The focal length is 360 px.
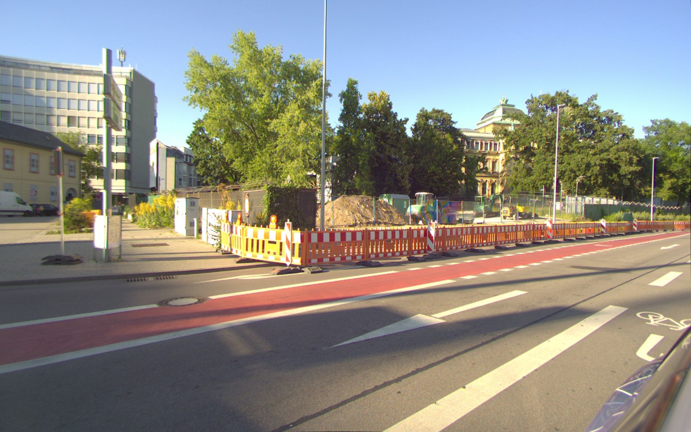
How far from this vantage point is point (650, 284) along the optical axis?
25.2 ft

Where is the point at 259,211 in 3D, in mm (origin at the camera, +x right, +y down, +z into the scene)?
(-3644, -30, 16045)

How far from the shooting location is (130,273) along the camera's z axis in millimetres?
8572

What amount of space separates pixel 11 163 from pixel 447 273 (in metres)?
58.0

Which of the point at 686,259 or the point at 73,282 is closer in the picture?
the point at 73,282

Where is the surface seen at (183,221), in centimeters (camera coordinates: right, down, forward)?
(-783, 44, 1780)

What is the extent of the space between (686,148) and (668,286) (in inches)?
3468

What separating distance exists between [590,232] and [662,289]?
69.9 feet

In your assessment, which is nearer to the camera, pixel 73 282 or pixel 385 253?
pixel 73 282

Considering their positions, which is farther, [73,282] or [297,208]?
[297,208]

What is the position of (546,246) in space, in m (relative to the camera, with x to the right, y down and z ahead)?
(9.74, 1.58, 16.94)

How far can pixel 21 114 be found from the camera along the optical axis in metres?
66.9

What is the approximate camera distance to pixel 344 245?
14.9 metres

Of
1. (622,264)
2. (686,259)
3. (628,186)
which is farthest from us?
(628,186)

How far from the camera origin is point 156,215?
79.6 ft

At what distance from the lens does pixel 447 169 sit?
51383 mm

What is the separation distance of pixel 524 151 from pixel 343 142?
148ft

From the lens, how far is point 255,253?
1052cm

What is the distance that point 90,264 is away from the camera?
9.40 metres

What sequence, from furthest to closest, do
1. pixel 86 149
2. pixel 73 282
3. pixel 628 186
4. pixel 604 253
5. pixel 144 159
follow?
pixel 144 159
pixel 628 186
pixel 86 149
pixel 604 253
pixel 73 282

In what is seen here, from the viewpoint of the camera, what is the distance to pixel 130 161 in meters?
72.0

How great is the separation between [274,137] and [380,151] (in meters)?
16.4

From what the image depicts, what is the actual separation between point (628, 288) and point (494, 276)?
255cm
